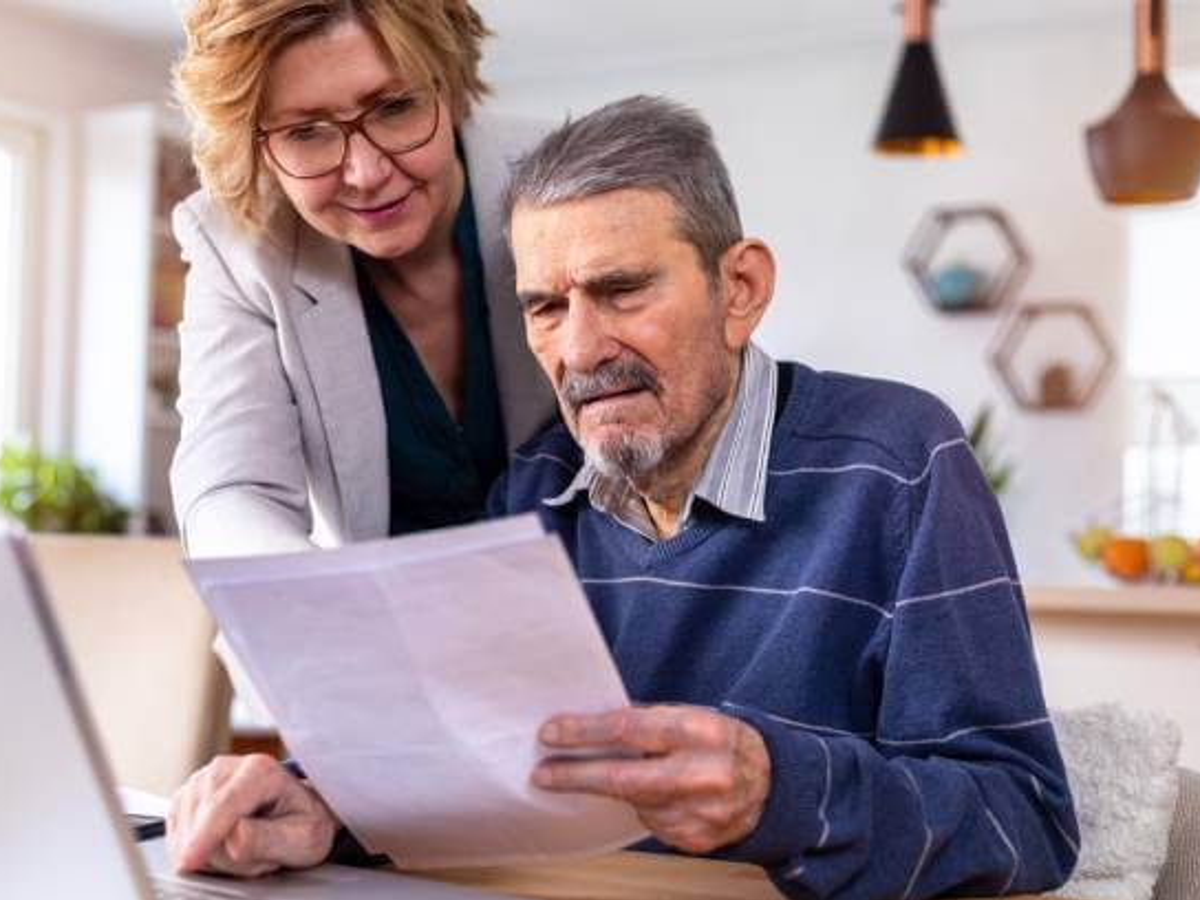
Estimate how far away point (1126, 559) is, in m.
3.992
